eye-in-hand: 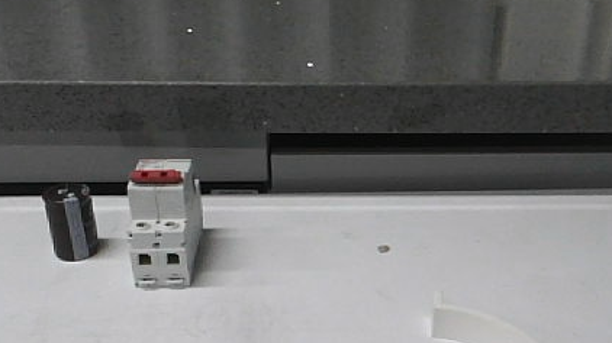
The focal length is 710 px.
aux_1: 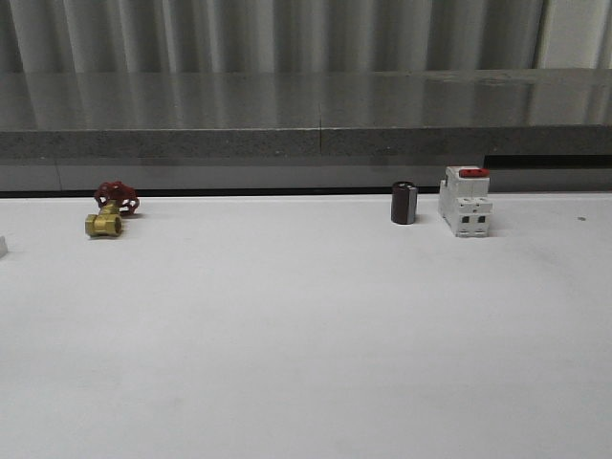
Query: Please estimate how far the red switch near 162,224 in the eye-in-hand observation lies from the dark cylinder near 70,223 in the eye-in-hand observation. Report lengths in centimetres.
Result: 7.9
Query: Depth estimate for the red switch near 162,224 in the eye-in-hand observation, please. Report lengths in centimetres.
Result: 44.5
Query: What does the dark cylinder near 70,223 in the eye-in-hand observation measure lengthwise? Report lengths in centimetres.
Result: 5.3
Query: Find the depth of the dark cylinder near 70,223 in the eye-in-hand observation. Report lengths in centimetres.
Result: 48.1
